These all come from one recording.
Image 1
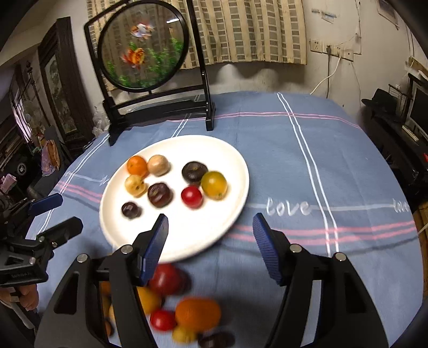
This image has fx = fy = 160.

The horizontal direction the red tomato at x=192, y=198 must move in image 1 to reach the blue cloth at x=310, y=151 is right.
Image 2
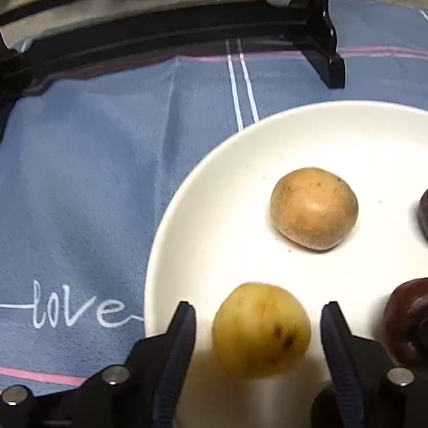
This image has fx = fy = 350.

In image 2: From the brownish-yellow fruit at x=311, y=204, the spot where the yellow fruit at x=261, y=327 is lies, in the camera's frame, 0.025 m to the left, 0.045 m down and 0.047 m back.
